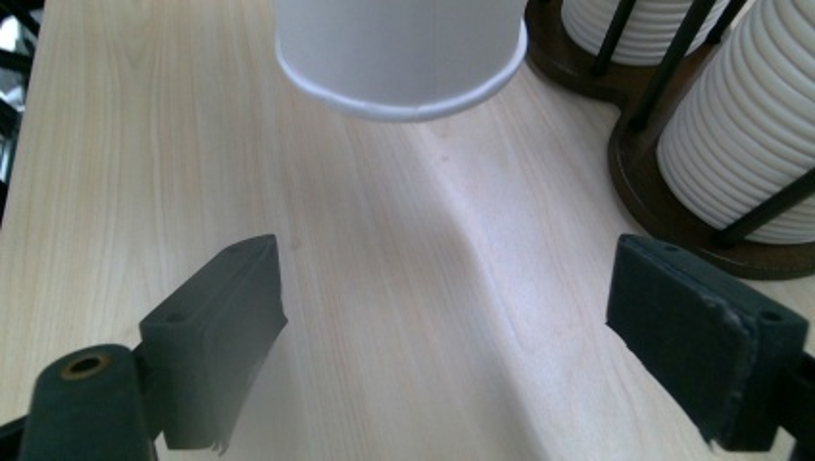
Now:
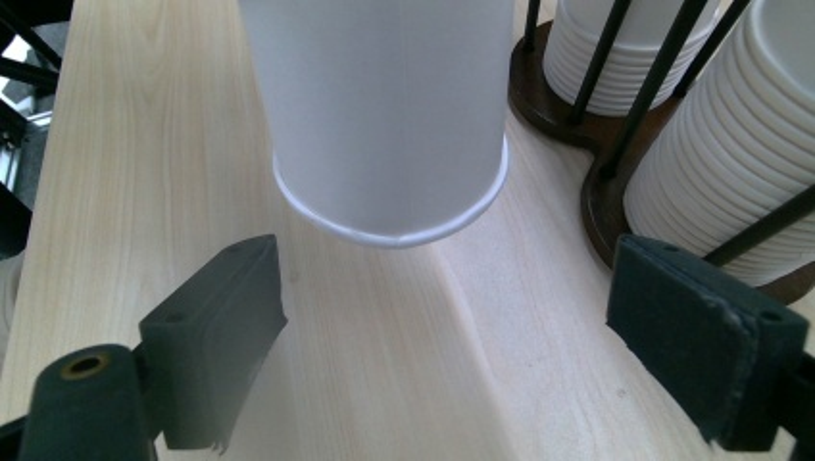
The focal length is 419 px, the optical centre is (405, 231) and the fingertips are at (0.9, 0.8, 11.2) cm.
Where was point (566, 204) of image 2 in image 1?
[591, 161]
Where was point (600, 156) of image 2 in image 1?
[628, 110]
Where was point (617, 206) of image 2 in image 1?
[651, 159]
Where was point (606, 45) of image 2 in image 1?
out of view
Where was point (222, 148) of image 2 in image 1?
[214, 111]
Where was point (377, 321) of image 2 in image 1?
[389, 289]
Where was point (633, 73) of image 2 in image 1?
[667, 16]
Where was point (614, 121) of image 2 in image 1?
[643, 71]
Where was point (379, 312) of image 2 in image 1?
[390, 279]
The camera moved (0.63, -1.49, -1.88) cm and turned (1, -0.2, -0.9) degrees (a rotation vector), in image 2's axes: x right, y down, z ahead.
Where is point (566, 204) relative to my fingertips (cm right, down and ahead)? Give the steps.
Match in image 1: (591, 161)
Lens distortion: small
Without the rotation = (591, 161) rotated by (-1, 0.2, 0.9) degrees = (593, 171)
Parallax in y = 171 − 204 = -33 px
Pixels from centre = 171 − 231 = -60 px
Depth = (focal length × move down − pixels from centre × move ahead) ÷ parallax = (419 × (-1.49) − (-60) × (-1.88)) ÷ (-33) = (-624.31 − 112.8) ÷ (-33) = -737.11 ÷ (-33) = 22.3 cm
Right of the camera = (x − centre x) × depth ÷ focal length = (566 − 405) × 22.3 ÷ 419 = 8.6 cm
Down from the camera = (y − centre y) × depth ÷ focal length = (204 − 231) × 22.3 ÷ 419 = -1.4 cm
Offset = (right, down, depth) − fingertips = (8.6, -1.4, 22.3) − (0.9, 0.8, 11.2) = (7.7, -2.2, 11.1) cm
Between the fingers? no
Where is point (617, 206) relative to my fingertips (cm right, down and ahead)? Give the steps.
Match in image 1: (651, 159)
Lens distortion: small
Without the rotation = (651, 159) rotated by (-1, 0.2, 0.9) degrees = (653, 170)
Parallax in x = 653 − 617 = 36 px
Pixels from centre = 653 − 405 = 248 px
Depth = (focal length × move right − pixels from centre × move ahead) ÷ parallax = (419 × 0.63 − 248 × (-1.88)) ÷ 36 = (263.97 − (-466.24)) ÷ 36 = 730.21 ÷ 36 = 20.3 cm
Right of the camera = (x − centre x) × depth ÷ focal length = (617 − 405) × 20.3 ÷ 419 = 10.3 cm
Down from the camera = (y − centre y) × depth ÷ focal length = (206 − 231) × 20.3 ÷ 419 = -1.2 cm
Offset = (right, down, depth) − fingertips = (10.3, -1.2, 20.3) − (0.9, 0.8, 11.2) = (9.4, -2.0, 9.1) cm
Between the fingers? no
